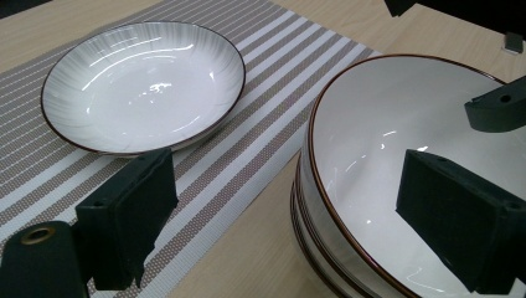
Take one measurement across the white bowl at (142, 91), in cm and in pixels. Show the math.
Physical size ~ 17.7 cm
Edge pixels: (41, 101), (245, 75)
Size in pixels = sqrt((245 - 41)**2 + (101 - 75)**2) = 206 px
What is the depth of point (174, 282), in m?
0.182
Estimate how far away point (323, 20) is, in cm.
38.0
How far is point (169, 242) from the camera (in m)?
0.197
